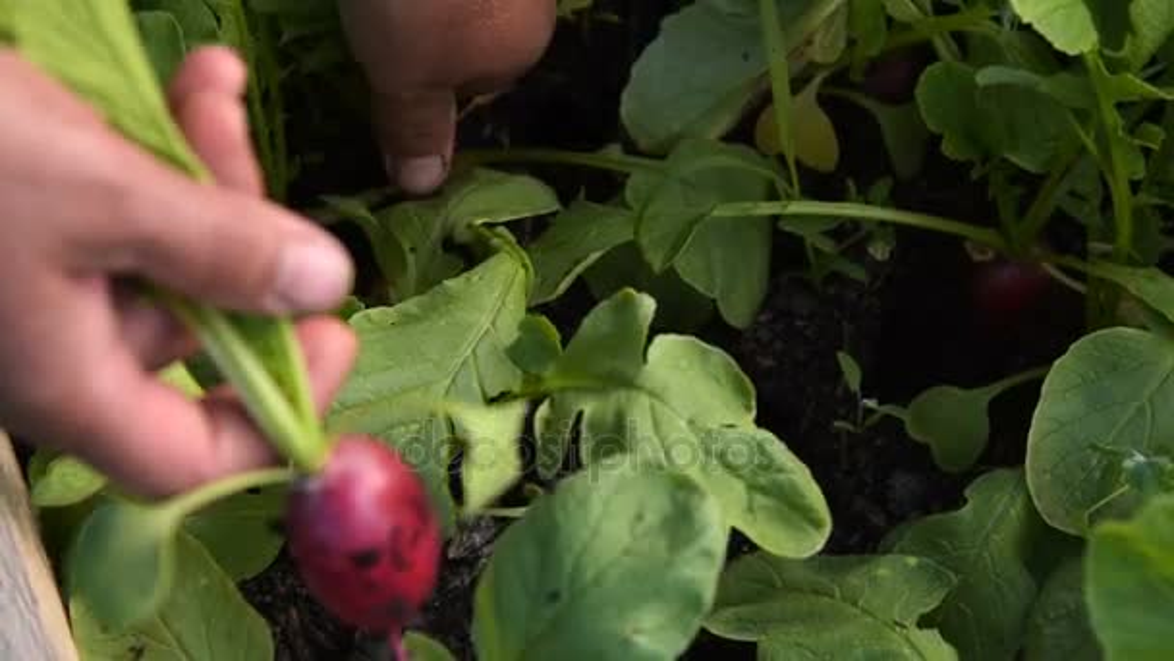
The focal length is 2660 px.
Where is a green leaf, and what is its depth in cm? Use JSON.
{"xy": [680, 422], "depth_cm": 65.6}
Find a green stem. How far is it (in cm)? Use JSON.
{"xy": [864, 213], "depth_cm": 77.4}
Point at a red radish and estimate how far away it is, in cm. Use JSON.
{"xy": [365, 536], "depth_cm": 47.9}
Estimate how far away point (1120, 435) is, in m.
0.722
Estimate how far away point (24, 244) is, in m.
0.456
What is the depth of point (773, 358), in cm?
80.7
